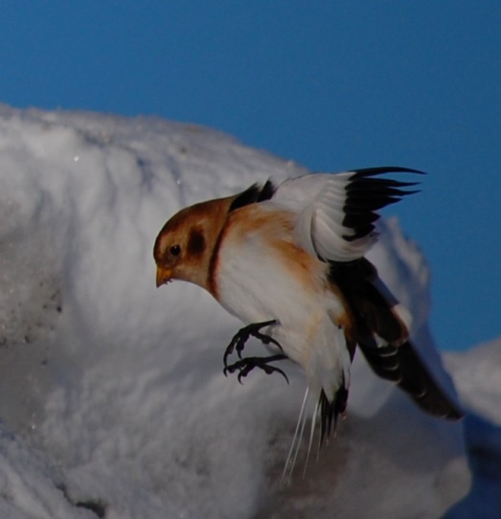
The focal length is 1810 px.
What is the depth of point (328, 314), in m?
0.763
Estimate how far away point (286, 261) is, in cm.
76.7
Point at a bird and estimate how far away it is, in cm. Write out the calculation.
Position in the image: (304, 284)
Edge pixels: (210, 200), (457, 419)
Apparent size = √((457 − 210)² + (419 − 200)²) = 330 px
True size ≈ 14.0 cm
Distance from the camera = focal length × true size ÷ apparent size = 1810 × 14.0 ÷ 330 = 76.8 cm
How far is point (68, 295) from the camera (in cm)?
100.0
